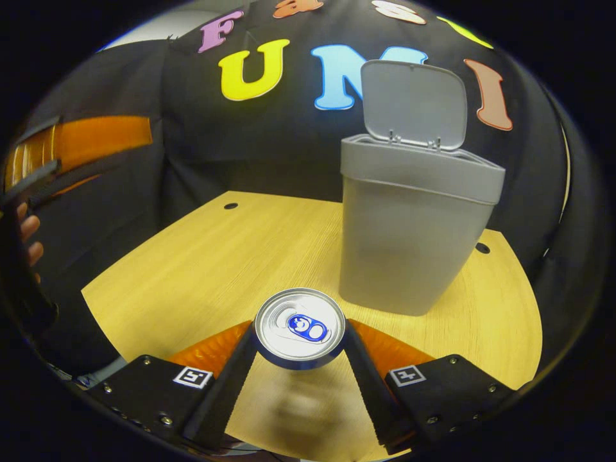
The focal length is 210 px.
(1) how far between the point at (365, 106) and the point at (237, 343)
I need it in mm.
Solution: 454
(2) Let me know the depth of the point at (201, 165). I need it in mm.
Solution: 799
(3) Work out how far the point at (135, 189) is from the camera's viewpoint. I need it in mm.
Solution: 735
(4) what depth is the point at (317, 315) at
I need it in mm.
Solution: 131
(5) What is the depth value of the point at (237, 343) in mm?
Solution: 103
